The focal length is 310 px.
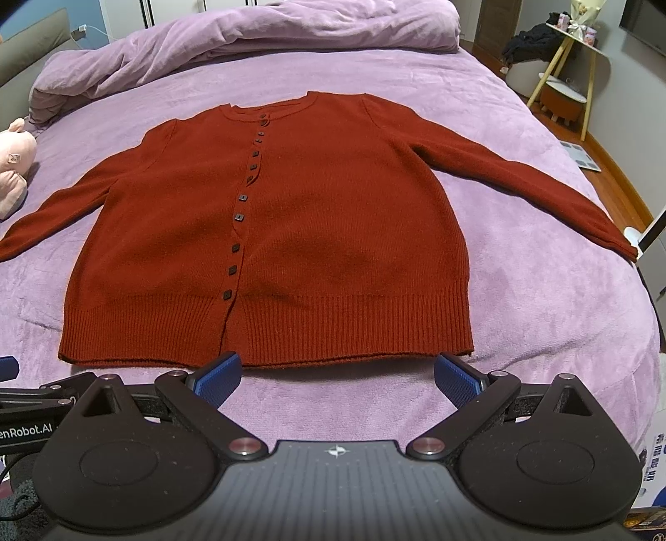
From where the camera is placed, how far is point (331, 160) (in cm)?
39.9

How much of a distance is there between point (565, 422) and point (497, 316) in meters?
0.238

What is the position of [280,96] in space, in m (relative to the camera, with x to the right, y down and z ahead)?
(-0.117, -0.386, 0.553)

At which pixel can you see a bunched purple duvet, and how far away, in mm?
(250,37), 700 mm

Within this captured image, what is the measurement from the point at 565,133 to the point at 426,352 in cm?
227.0

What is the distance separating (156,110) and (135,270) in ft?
1.757

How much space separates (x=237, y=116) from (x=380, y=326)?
1.518ft

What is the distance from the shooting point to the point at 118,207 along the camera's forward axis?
0.370m

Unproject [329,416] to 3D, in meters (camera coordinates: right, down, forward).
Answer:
(-0.007, 0.115, 0.249)

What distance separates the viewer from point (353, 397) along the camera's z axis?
257 millimetres

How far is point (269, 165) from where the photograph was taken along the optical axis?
0.394 metres

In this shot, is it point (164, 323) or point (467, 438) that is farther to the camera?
point (164, 323)

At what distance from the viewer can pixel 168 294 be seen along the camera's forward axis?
285mm

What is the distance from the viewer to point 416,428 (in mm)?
243

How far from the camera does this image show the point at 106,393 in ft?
0.228

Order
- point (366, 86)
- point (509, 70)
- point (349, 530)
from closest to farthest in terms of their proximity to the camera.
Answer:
point (349, 530) < point (366, 86) < point (509, 70)

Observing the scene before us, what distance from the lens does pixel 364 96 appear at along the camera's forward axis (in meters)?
0.497

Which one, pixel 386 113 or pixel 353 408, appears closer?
pixel 353 408
